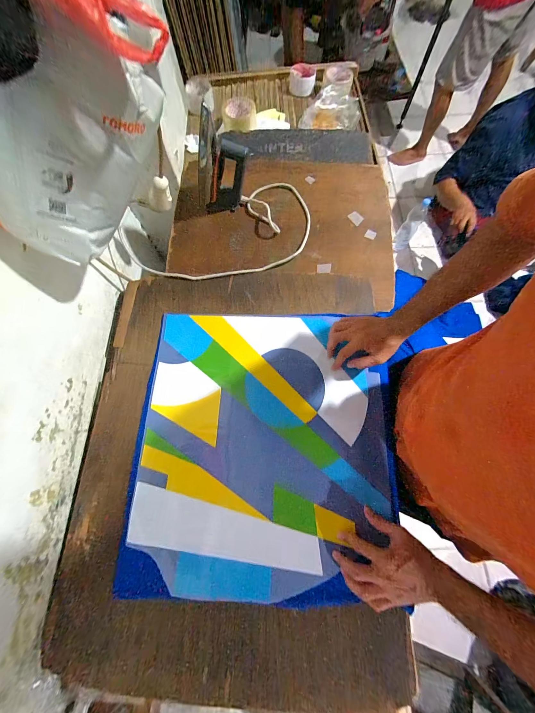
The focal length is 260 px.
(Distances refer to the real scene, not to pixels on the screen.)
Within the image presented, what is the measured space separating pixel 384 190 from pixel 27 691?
1.243 metres

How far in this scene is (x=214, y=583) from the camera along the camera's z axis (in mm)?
436

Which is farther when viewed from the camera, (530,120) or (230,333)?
(530,120)

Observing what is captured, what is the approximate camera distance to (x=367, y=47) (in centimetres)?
134.2

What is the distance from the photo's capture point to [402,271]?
1530 mm

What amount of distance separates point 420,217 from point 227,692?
75.27 inches

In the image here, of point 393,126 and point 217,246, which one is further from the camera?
point 393,126

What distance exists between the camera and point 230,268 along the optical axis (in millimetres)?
655

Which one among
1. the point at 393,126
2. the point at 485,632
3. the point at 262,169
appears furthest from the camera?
the point at 393,126

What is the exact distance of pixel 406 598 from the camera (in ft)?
1.277

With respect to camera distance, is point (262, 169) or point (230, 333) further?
point (262, 169)

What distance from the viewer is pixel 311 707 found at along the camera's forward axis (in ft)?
1.352

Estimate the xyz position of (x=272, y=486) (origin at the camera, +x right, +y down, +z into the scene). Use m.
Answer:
(0.009, 0.255, 0.499)

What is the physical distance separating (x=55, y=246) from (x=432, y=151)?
7.937ft

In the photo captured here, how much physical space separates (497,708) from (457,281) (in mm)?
1498

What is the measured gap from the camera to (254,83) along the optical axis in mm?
899

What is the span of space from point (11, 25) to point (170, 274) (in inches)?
17.55

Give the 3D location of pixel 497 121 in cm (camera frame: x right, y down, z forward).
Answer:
(106.3, -108.4, 117.8)

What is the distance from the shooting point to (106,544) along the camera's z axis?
47.7cm

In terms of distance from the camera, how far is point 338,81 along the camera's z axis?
2.607 feet

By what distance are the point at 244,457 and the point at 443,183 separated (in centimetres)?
174.9

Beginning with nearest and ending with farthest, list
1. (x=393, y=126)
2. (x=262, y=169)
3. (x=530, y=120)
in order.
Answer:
1. (x=262, y=169)
2. (x=530, y=120)
3. (x=393, y=126)

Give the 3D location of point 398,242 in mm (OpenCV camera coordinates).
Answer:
(791, -688, 1544)
